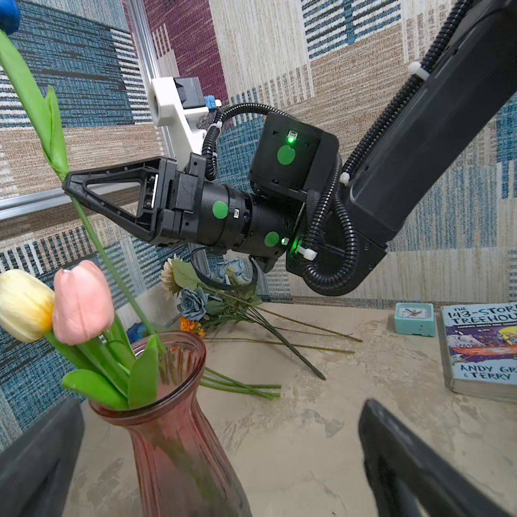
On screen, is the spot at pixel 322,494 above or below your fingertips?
Below
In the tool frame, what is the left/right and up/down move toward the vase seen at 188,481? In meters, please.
Left by 0.022 meters / down by 0.176 meters
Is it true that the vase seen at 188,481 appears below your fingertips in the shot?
Yes
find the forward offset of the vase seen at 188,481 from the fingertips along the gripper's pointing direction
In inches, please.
2.8 inches
